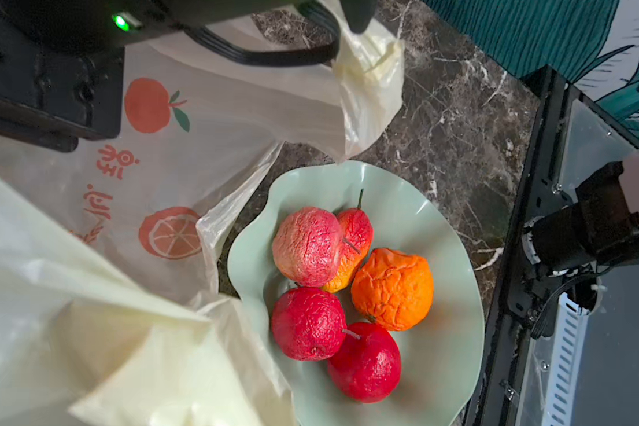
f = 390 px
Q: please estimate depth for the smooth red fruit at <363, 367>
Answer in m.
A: The smooth red fruit at <363, 367> sits about 0.298 meters away.
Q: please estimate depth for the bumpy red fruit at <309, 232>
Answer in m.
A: The bumpy red fruit at <309, 232> sits about 0.284 meters away.
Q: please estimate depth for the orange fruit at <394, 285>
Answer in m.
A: The orange fruit at <394, 285> sits about 0.317 meters away.
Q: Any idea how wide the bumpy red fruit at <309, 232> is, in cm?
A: Around 5.0 centimeters, I'd say.
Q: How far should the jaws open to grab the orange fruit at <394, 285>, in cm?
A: Roughly 6.7 centimeters.
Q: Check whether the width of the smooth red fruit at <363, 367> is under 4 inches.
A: yes
